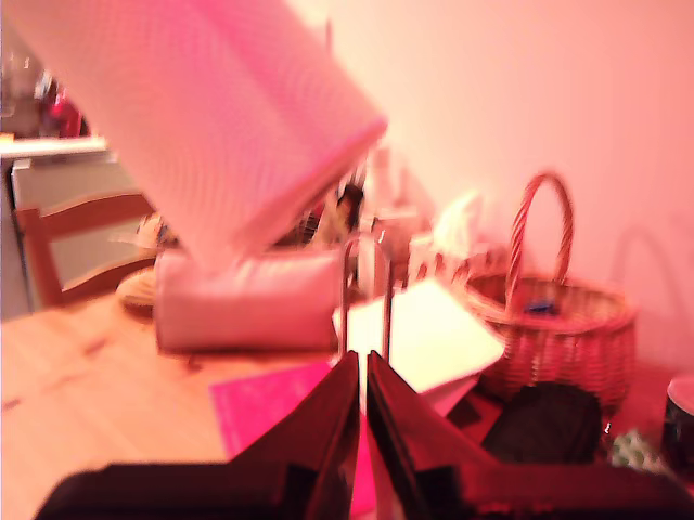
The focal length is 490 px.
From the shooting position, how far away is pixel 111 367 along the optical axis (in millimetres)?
651

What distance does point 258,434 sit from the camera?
52.0 cm

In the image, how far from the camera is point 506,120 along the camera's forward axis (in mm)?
739

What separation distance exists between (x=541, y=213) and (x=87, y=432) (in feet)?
2.155

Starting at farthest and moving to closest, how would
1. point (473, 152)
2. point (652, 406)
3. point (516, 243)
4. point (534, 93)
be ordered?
point (473, 152) → point (534, 93) → point (652, 406) → point (516, 243)

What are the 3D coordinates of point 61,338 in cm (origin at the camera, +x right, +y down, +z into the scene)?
(-43.1, 11.1, 72.5)

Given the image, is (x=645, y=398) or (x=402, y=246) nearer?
(x=645, y=398)

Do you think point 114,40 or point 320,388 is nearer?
point 320,388

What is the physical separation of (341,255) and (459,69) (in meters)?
0.353

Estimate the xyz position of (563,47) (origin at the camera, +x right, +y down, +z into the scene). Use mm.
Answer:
(281, -290, 664)

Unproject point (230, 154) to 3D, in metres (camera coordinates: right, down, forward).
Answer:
(-0.052, -0.045, 0.204)

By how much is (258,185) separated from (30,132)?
226.3 cm

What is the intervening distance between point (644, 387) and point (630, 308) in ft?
0.435

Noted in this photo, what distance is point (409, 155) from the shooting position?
0.871 m

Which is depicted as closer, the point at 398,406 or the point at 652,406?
the point at 398,406

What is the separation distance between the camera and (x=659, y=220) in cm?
63.7

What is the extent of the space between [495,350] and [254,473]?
47.6 centimetres

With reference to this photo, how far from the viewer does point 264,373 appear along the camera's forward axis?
0.640 m

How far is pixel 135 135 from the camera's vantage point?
0.205 meters

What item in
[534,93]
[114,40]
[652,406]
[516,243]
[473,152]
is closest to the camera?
[114,40]

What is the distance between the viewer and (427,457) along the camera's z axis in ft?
0.261

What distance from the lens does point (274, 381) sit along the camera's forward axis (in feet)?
2.018

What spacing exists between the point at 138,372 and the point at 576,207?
64.0 centimetres
